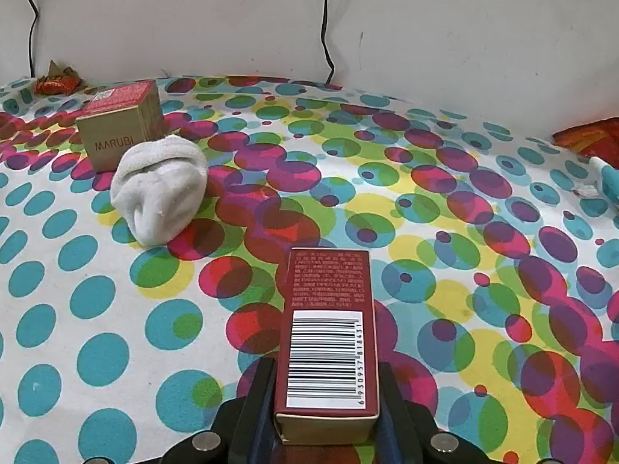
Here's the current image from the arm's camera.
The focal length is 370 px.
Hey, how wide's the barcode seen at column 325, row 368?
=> about 21 mm
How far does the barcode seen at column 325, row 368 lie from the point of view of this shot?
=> about 102 mm
